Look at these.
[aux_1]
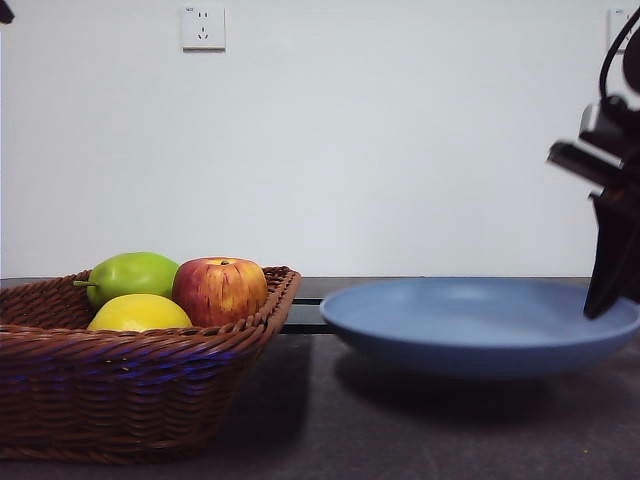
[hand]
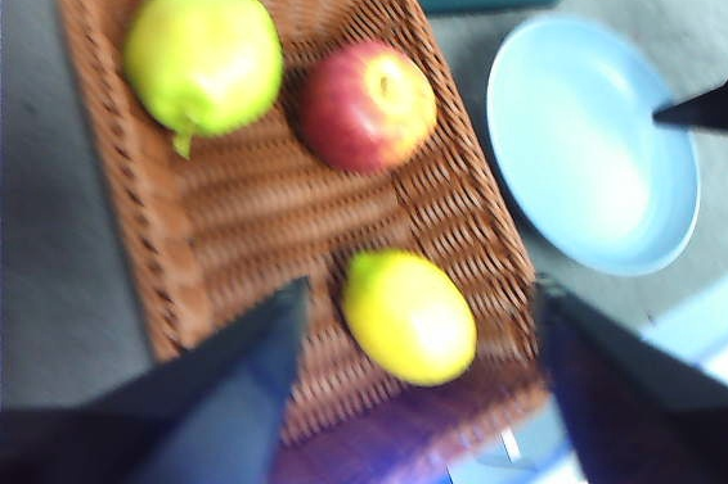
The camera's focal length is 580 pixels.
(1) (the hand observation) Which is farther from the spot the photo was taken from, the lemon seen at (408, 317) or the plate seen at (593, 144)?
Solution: the plate
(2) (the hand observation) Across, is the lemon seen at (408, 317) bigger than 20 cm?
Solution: no
